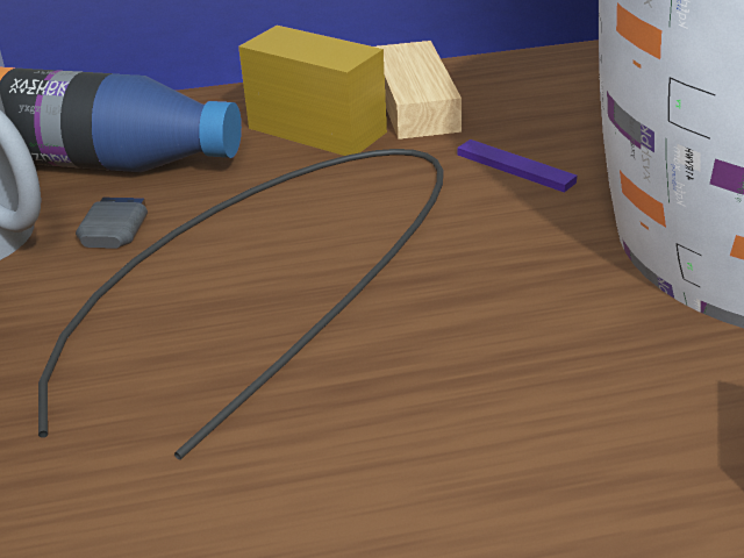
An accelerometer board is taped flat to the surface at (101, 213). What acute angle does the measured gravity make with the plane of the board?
90°.
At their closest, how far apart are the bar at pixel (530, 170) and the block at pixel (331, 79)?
5.0cm.
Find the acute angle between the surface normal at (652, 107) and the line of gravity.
84°.
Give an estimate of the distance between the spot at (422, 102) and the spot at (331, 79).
5.8cm.
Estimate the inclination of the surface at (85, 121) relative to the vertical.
27°.
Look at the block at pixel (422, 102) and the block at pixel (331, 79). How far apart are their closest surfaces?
0.5cm.
